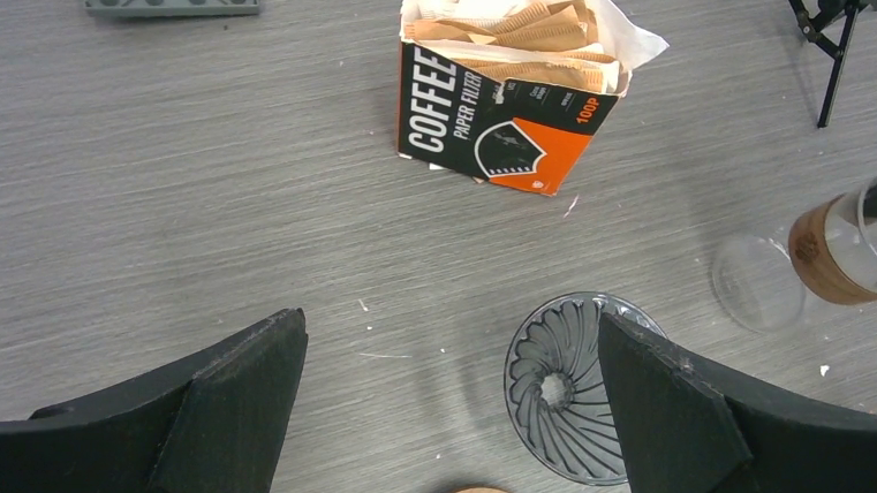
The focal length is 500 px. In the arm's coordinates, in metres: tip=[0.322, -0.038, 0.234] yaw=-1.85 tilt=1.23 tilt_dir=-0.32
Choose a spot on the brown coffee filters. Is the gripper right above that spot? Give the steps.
Brown coffee filters: pixel (523, 33)
Spot straight below the gripper: (420, 392)
Error right in the image ≈ 0.049 m
Error up in the image ≈ 0.187 m
Image right, in the arm's axes = (cos(yaw), sin(yaw)) = (cos(-1.85), sin(-1.85)) = (-0.276, -0.961)
Image up, in the arm's axes = (-sin(yaw), cos(yaw)) = (0.961, -0.276)
Move = error right * image right + error up * image up = 0.049 * (-0.276, -0.961) + 0.187 * (0.961, -0.276) = (0.166, -0.099) m
Target = tip + move = (0.322, -0.038) + (0.166, -0.099) = (0.488, -0.137) m
Length of the move = sqrt(0.166^2 + (-0.099)^2) = 0.193 m
Lined up (within 0.02 m)? 0.193 >= 0.02, so no
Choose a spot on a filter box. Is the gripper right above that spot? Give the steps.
Filter box: pixel (494, 126)
Spot straight below the gripper: (420, 392)
Error right in the image ≈ 0.044 m
Error up in the image ≈ 0.167 m
Image right, in the arm's axes = (cos(yaw), sin(yaw)) = (cos(-1.85), sin(-1.85)) = (-0.276, -0.961)
Image up, in the arm's axes = (-sin(yaw), cos(yaw)) = (0.961, -0.276)
Move = error right * image right + error up * image up = 0.044 * (-0.276, -0.961) + 0.167 * (0.961, -0.276) = (0.148, -0.088) m
Target = tip + move = (0.322, -0.038) + (0.148, -0.088) = (0.470, -0.126) m
Length of the move = sqrt(0.148^2 + (-0.088)^2) = 0.172 m
Lined up (within 0.02 m)? 0.172 >= 0.02, so no
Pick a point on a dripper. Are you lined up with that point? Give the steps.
Dripper: pixel (569, 385)
Spot straight below the gripper: (420, 392)
Error right in the image ≈ 0.107 m
Error up in the image ≈ 0.005 m
Image right, in the arm's axes = (cos(yaw), sin(yaw)) = (cos(-1.85), sin(-1.85)) = (-0.276, -0.961)
Image up, in the arm's axes = (-sin(yaw), cos(yaw)) = (0.961, -0.276)
Move = error right * image right + error up * image up = 0.107 * (-0.276, -0.961) + 0.005 * (0.961, -0.276) = (-0.025, -0.104) m
Target = tip + move = (0.322, -0.038) + (-0.025, -0.104) = (0.297, -0.142) m
Length of the move = sqrt((-0.025)^2 + (-0.104)^2) = 0.107 m
Lined up (within 0.02 m)? 0.107 >= 0.02, so no
